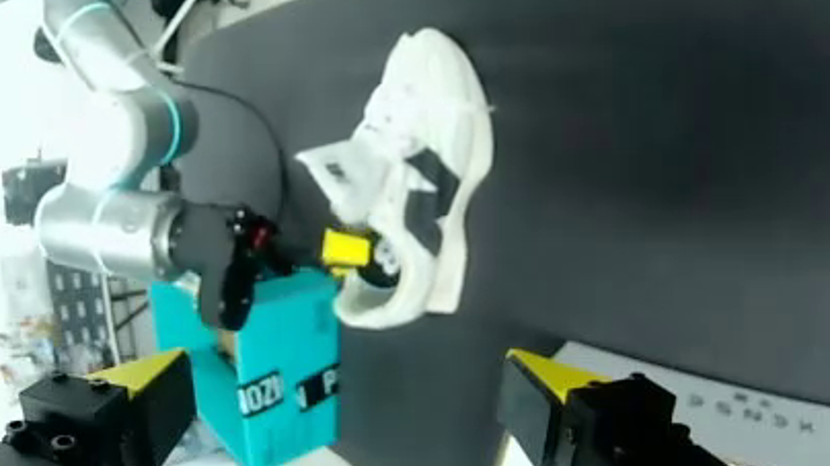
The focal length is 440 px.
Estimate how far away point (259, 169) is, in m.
0.712
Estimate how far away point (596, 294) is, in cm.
32.1
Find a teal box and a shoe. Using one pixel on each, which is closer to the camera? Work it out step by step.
Teal box: pixel (270, 399), depth ≈ 51.5 cm
Shoe: pixel (405, 173), depth ≈ 38.1 cm
Depths: 38.1 < 51.5
Closer: shoe
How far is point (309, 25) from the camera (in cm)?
58.4
